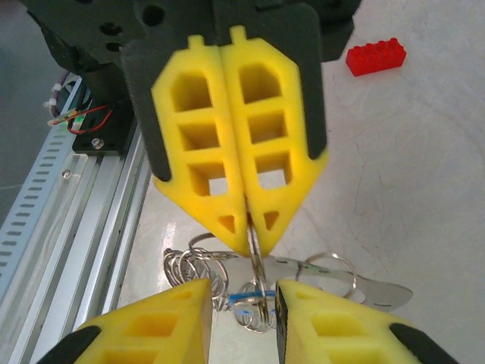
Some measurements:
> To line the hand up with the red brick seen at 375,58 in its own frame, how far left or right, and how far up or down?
right by 16.6 centimeters, up by 5.0 centimeters
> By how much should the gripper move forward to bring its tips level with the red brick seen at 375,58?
32.9 centimeters
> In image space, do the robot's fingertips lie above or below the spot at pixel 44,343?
above
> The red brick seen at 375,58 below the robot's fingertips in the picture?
no
